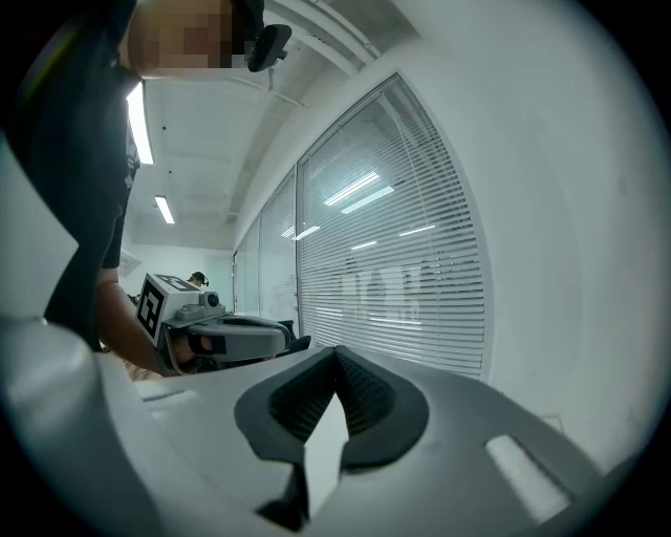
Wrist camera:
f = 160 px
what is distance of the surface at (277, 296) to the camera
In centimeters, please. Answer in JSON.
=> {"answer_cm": 150.3}
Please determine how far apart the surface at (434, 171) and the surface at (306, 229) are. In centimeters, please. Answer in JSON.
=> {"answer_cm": 89.5}
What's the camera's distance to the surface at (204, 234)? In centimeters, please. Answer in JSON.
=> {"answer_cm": 402.7}
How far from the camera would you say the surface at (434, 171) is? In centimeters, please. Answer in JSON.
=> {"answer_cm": 50.4}
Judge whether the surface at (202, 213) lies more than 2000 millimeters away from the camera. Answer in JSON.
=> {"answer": true}
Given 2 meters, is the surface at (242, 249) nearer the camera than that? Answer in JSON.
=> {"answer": false}
